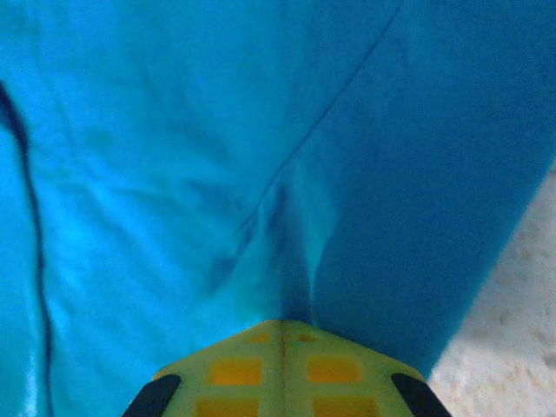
Compared with point (407,43), is point (138,33) closer to the camera?
1) Yes
2) No
Answer: 2
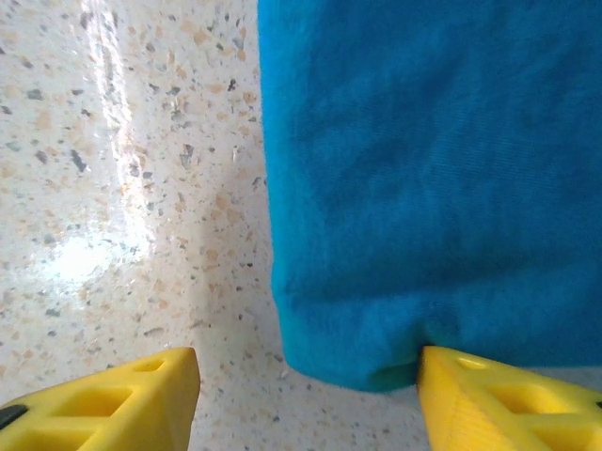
Compared with point (372,151), is point (221,293) closer to the camera?
1) No
2) Yes
Answer: 1
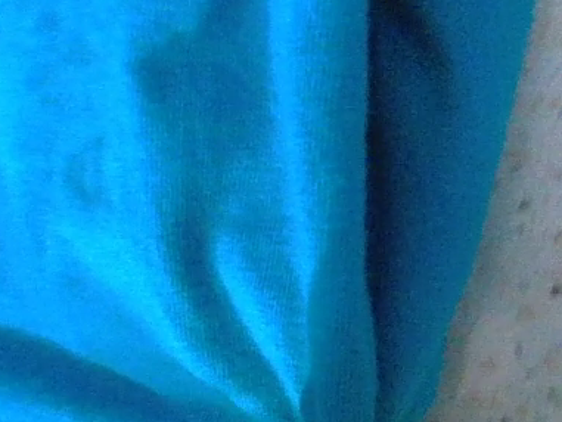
Compared with point (2,273), is point (421,337) closer to the camera?
1) No
2) Yes
Answer: 2
